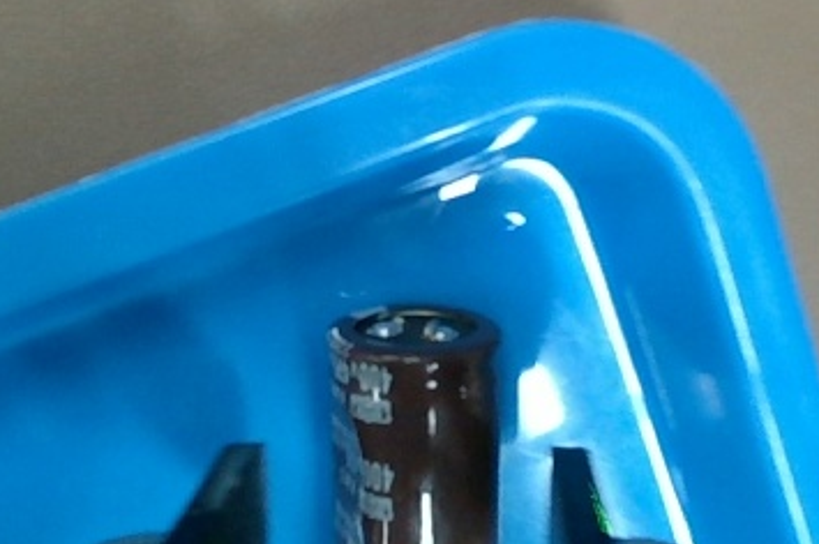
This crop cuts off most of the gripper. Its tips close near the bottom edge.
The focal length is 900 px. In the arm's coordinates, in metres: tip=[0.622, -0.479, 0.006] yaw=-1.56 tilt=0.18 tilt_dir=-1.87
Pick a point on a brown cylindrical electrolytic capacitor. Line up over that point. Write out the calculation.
Brown cylindrical electrolytic capacitor: pixel (411, 515)
Going straight down, the gripper lands at: (403, 527)
Error right in the image ≈ -0.001 m
Error up in the image ≈ 0.015 m
Image right, in the arm's axes = (cos(yaw), sin(yaw)) = (cos(-1.56), sin(-1.56)) = (0.011, -1.000)
Image up, in the arm's axes = (-sin(yaw), cos(yaw)) = (1.000, 0.011)
Move = error right * image right + error up * image up = -0.001 * (0.011, -1.000) + 0.015 * (1.000, 0.011) = (0.015, 0.001) m
New position = tip + move = (0.622, -0.479) + (0.015, 0.001) = (0.637, -0.478) m
Length of the move = sqrt(0.015^2 + 0.001^2) = 0.015 m
Already lined up (within 0.02 m)? 0.015 < 0.02, so yes
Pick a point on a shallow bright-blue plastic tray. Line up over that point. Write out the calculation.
Shallow bright-blue plastic tray: pixel (730, 227)
Going straight down, the gripper lands at: (403, 527)
Error right in the image ≈ 0.051 m
Error up in the image ≈ 0.058 m
Image right, in the arm's axes = (cos(yaw), sin(yaw)) = (cos(-1.56), sin(-1.56)) = (0.011, -1.000)
Image up, in the arm's axes = (-sin(yaw), cos(yaw)) = (1.000, 0.011)
Move = error right * image right + error up * image up = 0.051 * (0.011, -1.000) + 0.058 * (1.000, 0.011) = (0.059, -0.050) m
New position = tip + move = (0.622, -0.479) + (0.059, -0.050) = (0.681, -0.529) m
Length of the move = sqrt(0.059^2 + (-0.050)^2) = 0.077 m
Already lined up (within 0.02 m)? 0.077 >= 0.02, so no
